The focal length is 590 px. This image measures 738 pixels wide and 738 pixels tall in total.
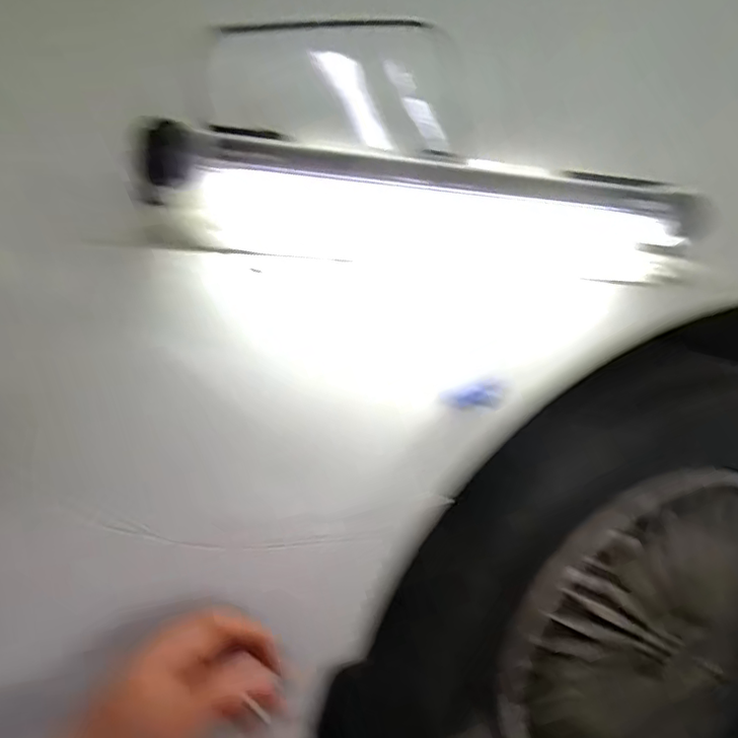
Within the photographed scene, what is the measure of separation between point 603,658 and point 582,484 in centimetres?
21.7

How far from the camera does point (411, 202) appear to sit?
393mm

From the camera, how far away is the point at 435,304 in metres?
0.442

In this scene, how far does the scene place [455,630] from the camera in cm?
58.2

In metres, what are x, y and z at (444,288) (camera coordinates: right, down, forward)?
(0.056, -0.060, 0.439)

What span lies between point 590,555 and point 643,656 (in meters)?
0.142

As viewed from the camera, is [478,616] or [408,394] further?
[478,616]

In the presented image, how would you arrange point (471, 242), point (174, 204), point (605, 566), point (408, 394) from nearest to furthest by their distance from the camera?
point (174, 204)
point (471, 242)
point (408, 394)
point (605, 566)

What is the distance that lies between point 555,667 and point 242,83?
2.122ft

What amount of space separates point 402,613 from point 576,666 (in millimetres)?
215

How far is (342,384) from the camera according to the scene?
0.457 metres

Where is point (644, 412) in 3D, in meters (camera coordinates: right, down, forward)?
(0.265, 0.042, 0.569)

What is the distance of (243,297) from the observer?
0.399 meters

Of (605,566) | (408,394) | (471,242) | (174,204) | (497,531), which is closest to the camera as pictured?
(174,204)

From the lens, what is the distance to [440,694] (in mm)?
578

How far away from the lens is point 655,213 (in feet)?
1.377

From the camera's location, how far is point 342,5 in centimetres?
36.2

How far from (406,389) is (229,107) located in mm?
277

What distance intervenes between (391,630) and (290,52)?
0.516 metres

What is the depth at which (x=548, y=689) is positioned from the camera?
0.649 m

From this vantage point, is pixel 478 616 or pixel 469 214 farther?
pixel 478 616

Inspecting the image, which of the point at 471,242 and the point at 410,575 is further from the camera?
the point at 410,575

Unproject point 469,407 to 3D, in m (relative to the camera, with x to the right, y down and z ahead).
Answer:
(0.080, 0.030, 0.469)
